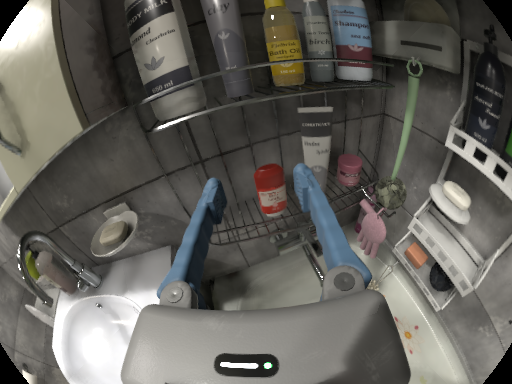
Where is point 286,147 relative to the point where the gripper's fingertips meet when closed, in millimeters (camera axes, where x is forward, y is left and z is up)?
(202, -64, 91)

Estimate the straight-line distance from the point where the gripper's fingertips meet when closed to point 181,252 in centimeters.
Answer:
10.2

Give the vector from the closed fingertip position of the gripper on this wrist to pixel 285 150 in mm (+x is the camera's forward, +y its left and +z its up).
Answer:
(206, -62, 85)

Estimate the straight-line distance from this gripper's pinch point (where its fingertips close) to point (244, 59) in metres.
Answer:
0.170

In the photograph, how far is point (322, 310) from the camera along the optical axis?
46 mm

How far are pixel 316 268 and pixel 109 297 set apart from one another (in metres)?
0.607

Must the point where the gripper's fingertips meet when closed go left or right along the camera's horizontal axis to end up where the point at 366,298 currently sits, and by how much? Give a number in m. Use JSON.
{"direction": "right", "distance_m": 0.034}

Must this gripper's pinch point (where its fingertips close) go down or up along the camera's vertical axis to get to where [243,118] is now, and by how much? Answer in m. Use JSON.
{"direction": "up", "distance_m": 0.131}

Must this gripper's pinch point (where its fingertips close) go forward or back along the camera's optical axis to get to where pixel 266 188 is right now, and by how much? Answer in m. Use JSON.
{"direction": "forward", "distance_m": 0.146}

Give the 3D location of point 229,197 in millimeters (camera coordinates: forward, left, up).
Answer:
(412, 61, -13)

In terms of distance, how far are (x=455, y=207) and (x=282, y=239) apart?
46.6 cm

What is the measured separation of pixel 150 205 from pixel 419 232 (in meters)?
0.641

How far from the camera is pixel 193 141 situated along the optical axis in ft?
1.023

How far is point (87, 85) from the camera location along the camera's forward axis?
11.6 cm

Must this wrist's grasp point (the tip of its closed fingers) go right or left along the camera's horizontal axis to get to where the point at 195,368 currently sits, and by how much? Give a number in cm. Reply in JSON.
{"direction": "left", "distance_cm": 2.1}

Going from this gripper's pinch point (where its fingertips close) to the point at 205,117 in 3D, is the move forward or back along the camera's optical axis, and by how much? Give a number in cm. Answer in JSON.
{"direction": "forward", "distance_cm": 11.5}

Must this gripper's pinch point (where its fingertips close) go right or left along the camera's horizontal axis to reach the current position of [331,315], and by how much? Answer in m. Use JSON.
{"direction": "right", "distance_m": 0.021}

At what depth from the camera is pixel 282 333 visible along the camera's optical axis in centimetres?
4.2

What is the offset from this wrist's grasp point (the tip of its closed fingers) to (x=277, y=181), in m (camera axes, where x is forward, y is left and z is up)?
(0.141, -0.036, 0.013)

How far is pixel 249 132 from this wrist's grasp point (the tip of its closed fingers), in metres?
0.192
